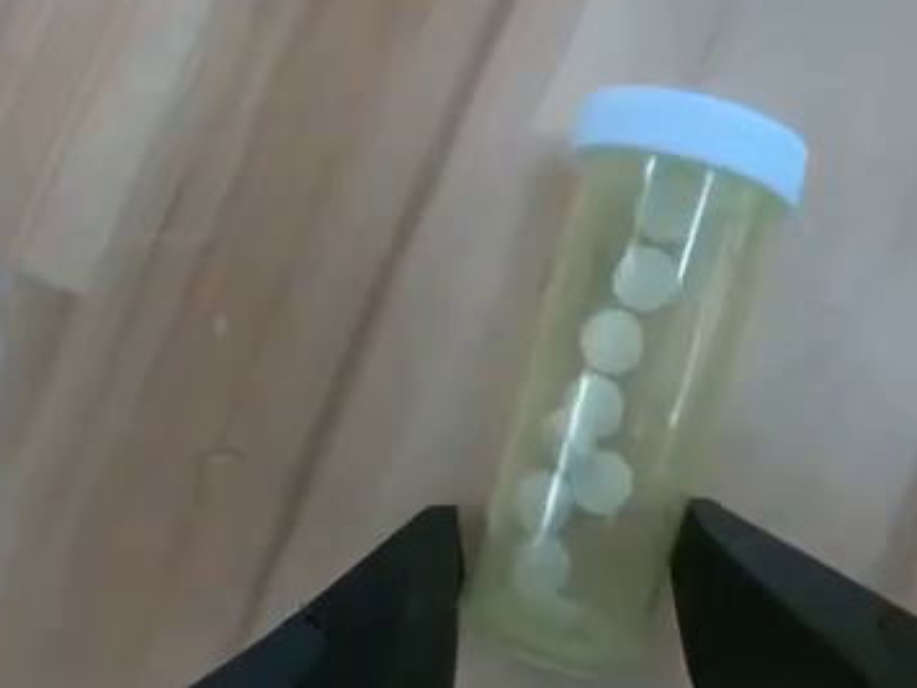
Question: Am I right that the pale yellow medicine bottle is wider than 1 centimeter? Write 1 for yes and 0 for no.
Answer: 1

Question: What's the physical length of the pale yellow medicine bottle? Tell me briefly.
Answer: The estimated length of the pale yellow medicine bottle is 6.8 centimeters.

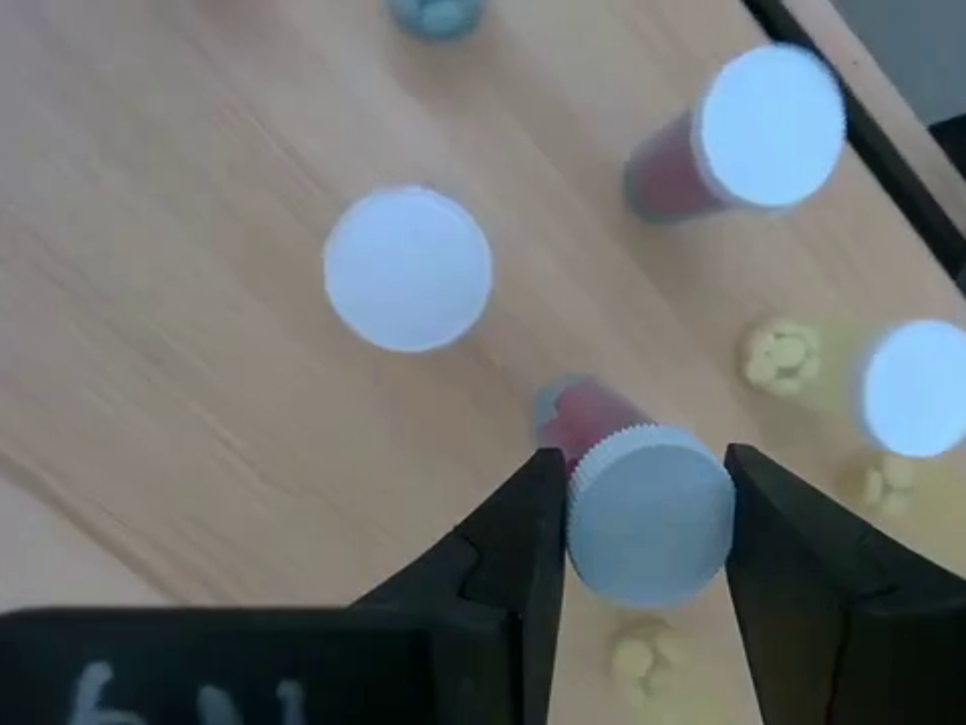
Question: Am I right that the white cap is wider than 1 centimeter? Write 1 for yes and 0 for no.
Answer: 1

